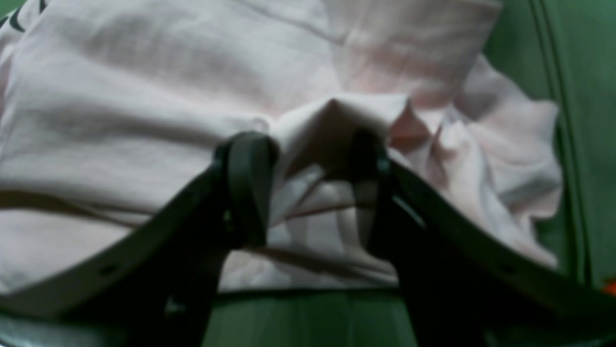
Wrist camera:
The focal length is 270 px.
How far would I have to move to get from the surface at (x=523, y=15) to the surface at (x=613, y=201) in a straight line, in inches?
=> about 3.4 in
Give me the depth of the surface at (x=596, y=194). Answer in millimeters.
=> about 104 mm
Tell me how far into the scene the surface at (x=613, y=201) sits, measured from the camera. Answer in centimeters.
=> about 10.2 cm
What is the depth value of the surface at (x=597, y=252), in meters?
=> about 0.100 m
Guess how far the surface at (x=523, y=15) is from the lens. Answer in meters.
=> about 0.121 m
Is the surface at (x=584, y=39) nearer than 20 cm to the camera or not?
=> yes
